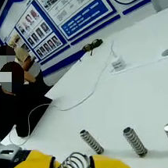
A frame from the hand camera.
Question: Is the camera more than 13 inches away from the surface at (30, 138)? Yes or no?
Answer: Yes.

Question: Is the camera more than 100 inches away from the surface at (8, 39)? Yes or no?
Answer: Yes.

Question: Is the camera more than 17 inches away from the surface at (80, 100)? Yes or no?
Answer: Yes.

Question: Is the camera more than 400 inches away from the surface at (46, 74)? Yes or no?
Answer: No.

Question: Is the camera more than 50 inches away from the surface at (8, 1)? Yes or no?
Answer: Yes.

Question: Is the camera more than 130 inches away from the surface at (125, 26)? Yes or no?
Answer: No.

